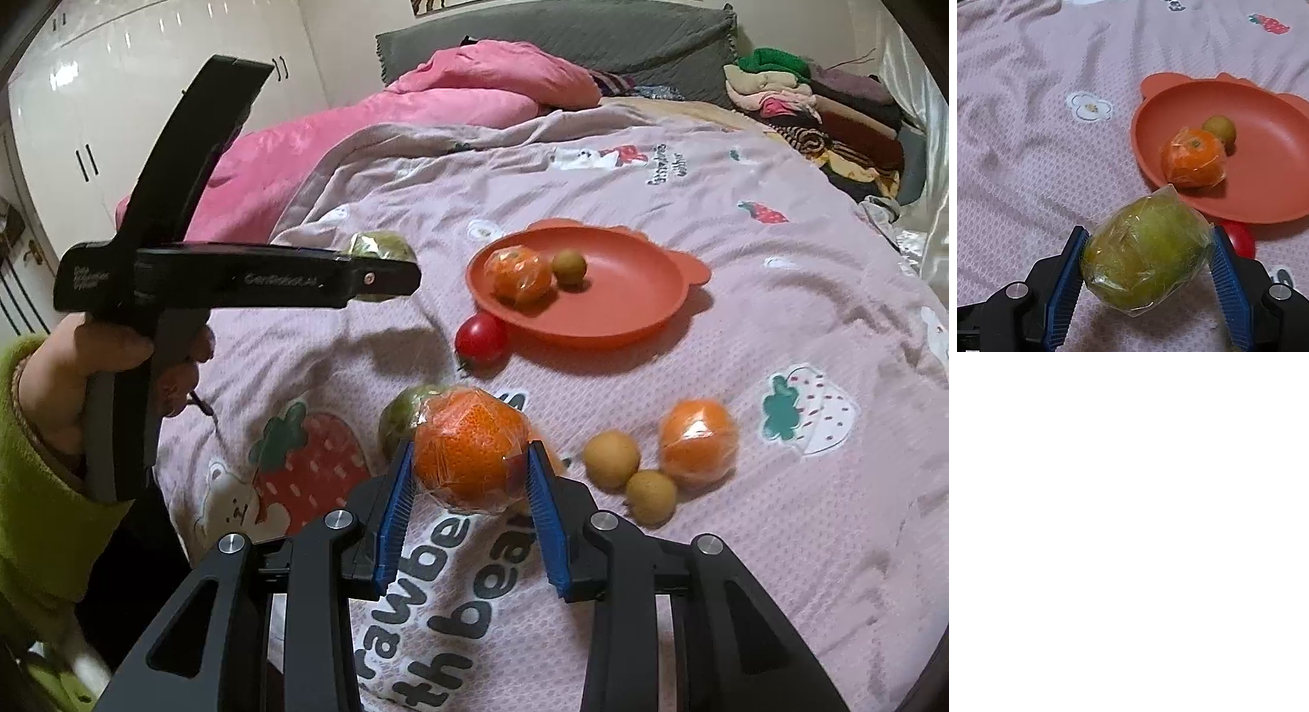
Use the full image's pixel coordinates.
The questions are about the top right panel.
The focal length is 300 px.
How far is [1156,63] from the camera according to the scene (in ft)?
0.89

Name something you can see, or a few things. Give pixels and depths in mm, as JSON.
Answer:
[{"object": "orange plate", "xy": [1284, 153], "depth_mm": 221}, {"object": "small yellow-green fruit", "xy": [1219, 129], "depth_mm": 211}, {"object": "plastic-wrapped green fruit", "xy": [1148, 253], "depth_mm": 94}]

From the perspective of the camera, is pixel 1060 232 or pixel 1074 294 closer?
pixel 1074 294

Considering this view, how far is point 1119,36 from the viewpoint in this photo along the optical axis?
28.7 centimetres

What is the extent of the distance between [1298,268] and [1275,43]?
11.00 inches

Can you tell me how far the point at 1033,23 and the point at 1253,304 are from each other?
0.34 meters

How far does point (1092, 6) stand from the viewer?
342 millimetres

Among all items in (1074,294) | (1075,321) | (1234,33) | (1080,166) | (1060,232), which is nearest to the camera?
(1074,294)

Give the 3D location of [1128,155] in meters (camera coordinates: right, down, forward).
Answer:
(-0.003, -0.014, 0.209)

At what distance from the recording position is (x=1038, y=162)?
7.80 inches

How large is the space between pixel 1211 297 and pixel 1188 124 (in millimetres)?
131

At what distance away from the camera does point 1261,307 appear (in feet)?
0.24

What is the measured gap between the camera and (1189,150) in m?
0.18

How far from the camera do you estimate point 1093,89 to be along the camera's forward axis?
0.24 meters

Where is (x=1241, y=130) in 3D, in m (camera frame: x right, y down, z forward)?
(0.089, -0.037, 0.235)

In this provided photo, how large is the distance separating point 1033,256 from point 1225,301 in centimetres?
11.3

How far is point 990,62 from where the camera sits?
0.788 ft

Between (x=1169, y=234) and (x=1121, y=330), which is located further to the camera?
(x=1121, y=330)
